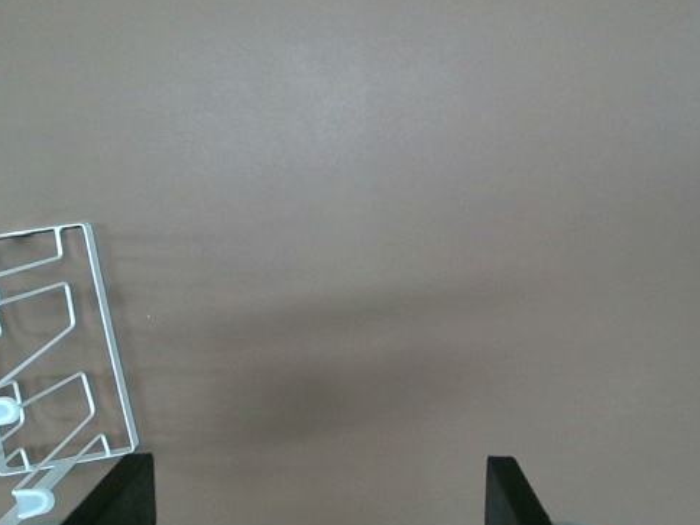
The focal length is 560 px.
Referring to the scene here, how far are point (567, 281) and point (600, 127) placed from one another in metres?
0.15

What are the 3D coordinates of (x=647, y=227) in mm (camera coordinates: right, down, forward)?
(292, -34, 542)

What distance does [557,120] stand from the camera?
0.52 metres

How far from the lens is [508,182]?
53.1cm

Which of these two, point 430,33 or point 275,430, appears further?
point 275,430

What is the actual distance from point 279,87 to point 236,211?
122mm

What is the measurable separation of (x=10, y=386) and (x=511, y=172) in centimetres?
52.3

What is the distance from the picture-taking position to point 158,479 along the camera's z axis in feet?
1.85

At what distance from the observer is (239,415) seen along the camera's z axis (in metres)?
0.56

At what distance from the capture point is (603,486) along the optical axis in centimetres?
58.1

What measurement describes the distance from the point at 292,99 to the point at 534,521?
0.46 m

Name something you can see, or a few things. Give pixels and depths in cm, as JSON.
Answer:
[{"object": "rack", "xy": [23, 362], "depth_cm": 52.4}]

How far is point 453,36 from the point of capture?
0.51 meters

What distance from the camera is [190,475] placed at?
22.24 inches

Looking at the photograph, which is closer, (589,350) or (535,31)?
(535,31)

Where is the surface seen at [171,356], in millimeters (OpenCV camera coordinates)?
(-173, 91, 546)

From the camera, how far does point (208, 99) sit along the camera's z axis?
511 mm

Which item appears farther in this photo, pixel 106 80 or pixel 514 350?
pixel 514 350
